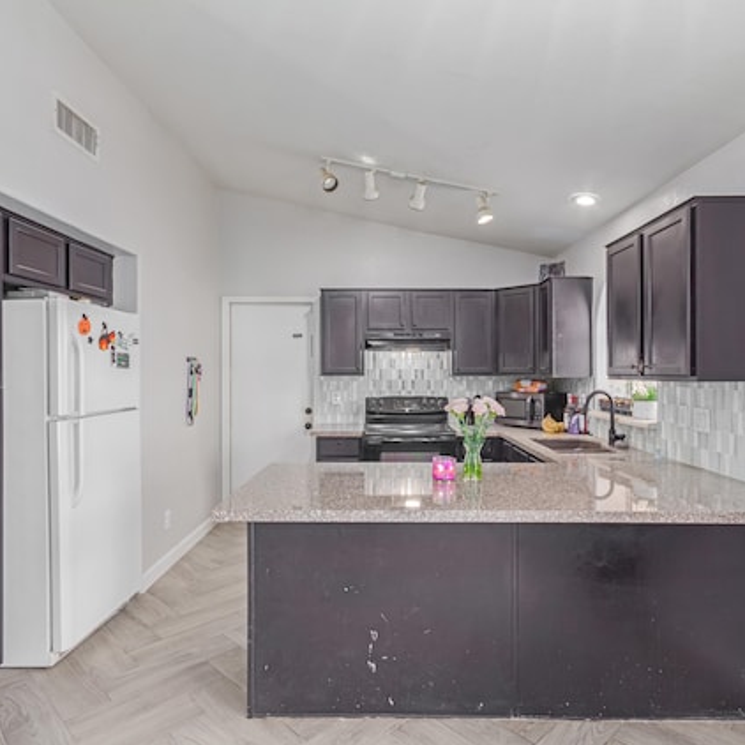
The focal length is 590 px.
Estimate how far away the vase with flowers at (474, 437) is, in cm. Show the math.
Edges: (457, 397), (478, 480)
Actual size ~ 38.0 cm
Size in the image = sqrt((478 - 457)**2 + (480 - 397)**2) = 86 px
Distance = focal length * actual size / size in the image = 590 * 38.0 / 86 = 260.7 cm
